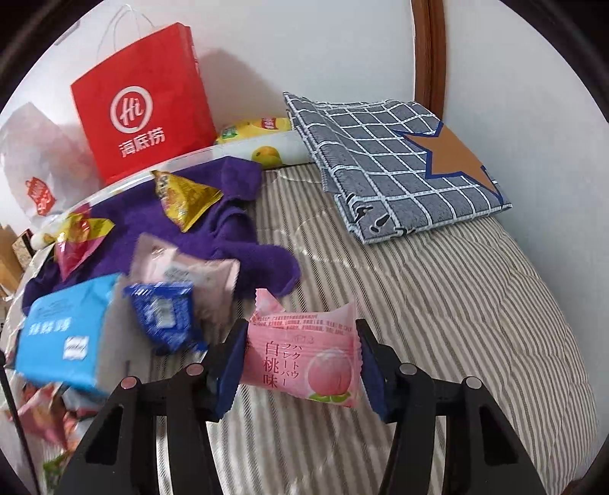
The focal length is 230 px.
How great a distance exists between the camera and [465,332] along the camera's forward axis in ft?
0.466

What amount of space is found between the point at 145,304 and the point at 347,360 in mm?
126

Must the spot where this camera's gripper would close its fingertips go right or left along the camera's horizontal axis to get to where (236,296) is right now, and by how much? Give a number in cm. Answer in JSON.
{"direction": "left", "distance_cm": 5.1}

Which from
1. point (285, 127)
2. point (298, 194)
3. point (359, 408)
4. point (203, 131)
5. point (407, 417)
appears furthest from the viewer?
point (285, 127)

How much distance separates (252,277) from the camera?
174 millimetres

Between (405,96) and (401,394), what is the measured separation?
1.951 ft

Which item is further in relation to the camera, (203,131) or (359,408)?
(203,131)

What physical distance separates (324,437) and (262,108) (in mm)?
519

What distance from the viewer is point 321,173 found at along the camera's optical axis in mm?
253

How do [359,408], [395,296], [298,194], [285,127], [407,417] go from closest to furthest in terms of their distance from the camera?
1. [407,417]
2. [359,408]
3. [395,296]
4. [298,194]
5. [285,127]

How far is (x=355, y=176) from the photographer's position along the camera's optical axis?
0.708 feet

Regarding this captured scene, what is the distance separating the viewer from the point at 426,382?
6.2 cm

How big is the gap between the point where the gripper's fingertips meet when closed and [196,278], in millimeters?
72

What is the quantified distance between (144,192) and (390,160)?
0.350 m

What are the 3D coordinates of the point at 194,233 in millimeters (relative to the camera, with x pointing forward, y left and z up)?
(229, 113, 33)

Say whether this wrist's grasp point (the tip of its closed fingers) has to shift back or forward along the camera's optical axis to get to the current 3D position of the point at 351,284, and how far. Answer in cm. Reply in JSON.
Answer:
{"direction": "forward", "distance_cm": 5.3}

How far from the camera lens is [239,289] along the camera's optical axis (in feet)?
0.576

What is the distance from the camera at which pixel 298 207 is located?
26.1 cm

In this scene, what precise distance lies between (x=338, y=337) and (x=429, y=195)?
0.654ft

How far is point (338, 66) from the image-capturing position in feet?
1.146

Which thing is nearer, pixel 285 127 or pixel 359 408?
pixel 359 408

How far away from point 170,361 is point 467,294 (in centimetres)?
24.6

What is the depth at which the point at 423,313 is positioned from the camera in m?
0.159

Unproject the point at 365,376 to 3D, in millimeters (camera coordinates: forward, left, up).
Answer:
(85, -27, -46)

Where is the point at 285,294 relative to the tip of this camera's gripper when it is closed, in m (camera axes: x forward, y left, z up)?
(0.050, 0.013, 0.014)

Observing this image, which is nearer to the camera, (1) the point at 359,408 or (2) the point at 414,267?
(1) the point at 359,408

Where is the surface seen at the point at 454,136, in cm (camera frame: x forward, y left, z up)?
(28.3, -25.4, 21.2)
